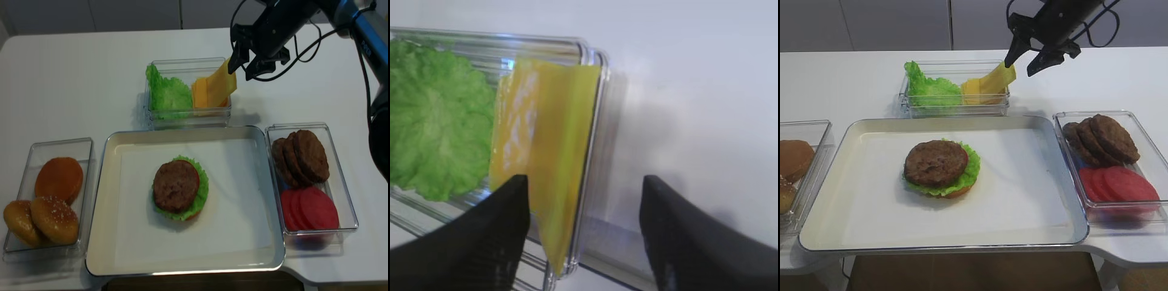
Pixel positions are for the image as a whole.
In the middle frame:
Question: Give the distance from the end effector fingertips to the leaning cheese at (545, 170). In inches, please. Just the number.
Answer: 2.0

